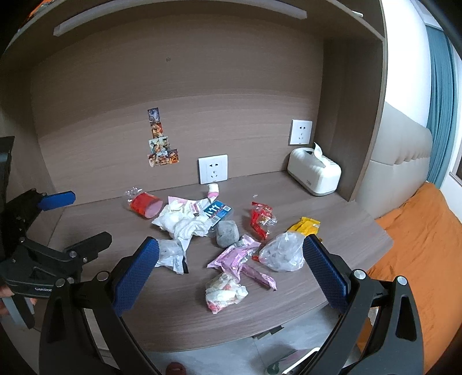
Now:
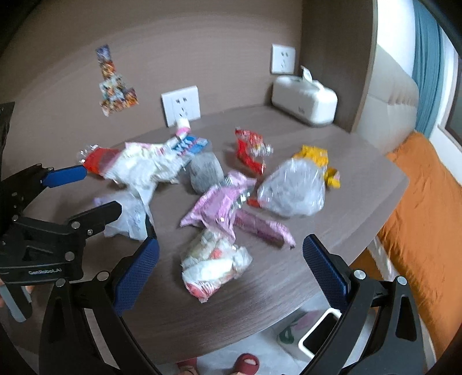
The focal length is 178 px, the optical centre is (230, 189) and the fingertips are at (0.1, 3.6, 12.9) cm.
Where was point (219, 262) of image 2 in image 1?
[228, 292]
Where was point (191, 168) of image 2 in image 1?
[218, 230]
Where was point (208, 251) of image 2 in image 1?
[223, 285]
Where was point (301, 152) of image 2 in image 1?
[298, 223]
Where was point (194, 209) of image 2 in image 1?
[217, 258]
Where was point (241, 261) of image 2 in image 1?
[241, 293]
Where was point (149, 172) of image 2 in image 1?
[190, 230]
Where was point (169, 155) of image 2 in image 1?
[202, 217]
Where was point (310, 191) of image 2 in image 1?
[294, 255]
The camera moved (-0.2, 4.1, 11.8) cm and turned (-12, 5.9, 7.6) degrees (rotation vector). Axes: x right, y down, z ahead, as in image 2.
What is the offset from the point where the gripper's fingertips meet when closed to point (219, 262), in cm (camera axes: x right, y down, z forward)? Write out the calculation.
Same point in image 1: (228, 292)
Lens distortion: too large to triangulate
Depth ~ 14.1 cm
Right of the camera ~ -0.9 cm
Down from the camera ~ 6.2 cm
Offset = (right, down, depth) - fingertips = (-0.9, 6.2, 14.1) - (0.1, 3.6, 12.9) = (-1.0, 2.6, 1.2) cm
If I closed now, would that point be between the fingertips? no
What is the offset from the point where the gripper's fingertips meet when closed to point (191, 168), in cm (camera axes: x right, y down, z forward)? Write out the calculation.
Same point in image 1: (218, 230)
Lens distortion: too large to triangulate
Depth ~ 22.3 cm
Right of the camera ~ -4.9 cm
Down from the camera ~ -2.8 cm
Offset = (right, down, depth) - fingertips = (-4.9, -2.8, 22.3) - (0.1, 3.6, 12.9) = (-5.0, -6.4, 9.4) cm
If I closed now, would that point be between the fingertips? no
